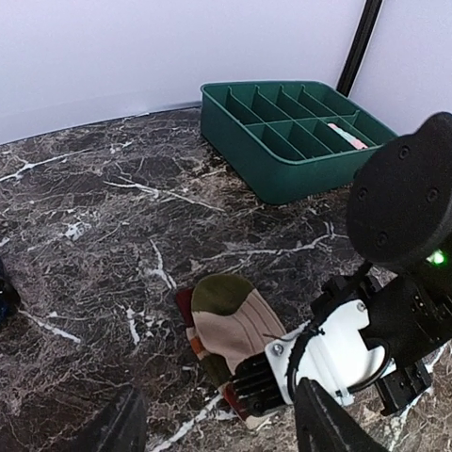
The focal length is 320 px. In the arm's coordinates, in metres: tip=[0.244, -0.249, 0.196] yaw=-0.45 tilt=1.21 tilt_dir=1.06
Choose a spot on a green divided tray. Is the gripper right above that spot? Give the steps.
Green divided tray: at (268, 127)
Where the gripper would land: (181, 450)
Error right in the picture: about 0.099 m
Error up in the picture: about 0.404 m
Picture right, in the arm's axes = (cos(yaw), sin(yaw)) = (cos(-0.45), sin(-0.45)) = (0.900, -0.435)
Picture up, in the arm's axes = (-sin(yaw), cos(yaw)) = (0.435, 0.900)
Move = error right * picture right + error up * picture up = 0.099 * (0.900, -0.435) + 0.404 * (0.435, 0.900) = (0.265, 0.321) m
Goal = tip + move = (0.244, -0.249) + (0.265, 0.321) = (0.509, 0.072) m
Length of the move = sqrt(0.265^2 + 0.321^2) = 0.416 m
Lined up (within 0.02 m)? 0.416 >= 0.02, so no
